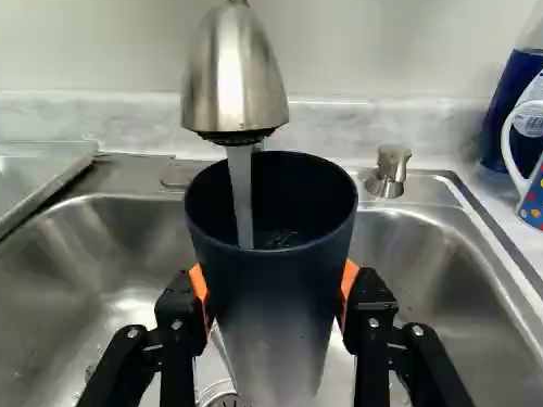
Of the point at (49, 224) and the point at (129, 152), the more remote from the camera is the point at (129, 152).
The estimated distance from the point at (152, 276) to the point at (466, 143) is 53.6 cm.
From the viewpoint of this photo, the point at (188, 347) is 11.1 cm away.
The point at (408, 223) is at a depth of 32.1 cm.
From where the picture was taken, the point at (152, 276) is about 42.4 cm away.
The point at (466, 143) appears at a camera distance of 39.1 cm.
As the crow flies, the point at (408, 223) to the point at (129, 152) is 45.3 cm.
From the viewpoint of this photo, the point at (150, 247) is 39.6 cm away.
